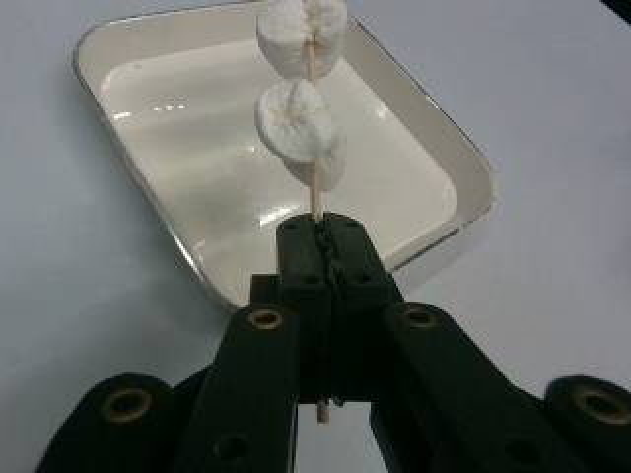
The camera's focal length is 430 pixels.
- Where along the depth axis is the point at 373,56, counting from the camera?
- 0.227 metres
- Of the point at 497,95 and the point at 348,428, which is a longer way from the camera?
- the point at 497,95
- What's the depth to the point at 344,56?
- 0.236 metres
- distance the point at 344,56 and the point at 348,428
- 0.188 metres
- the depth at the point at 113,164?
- 0.159 metres
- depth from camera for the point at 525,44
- 0.330 metres
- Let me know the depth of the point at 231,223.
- 0.163 metres
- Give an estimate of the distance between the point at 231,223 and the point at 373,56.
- 0.127 metres
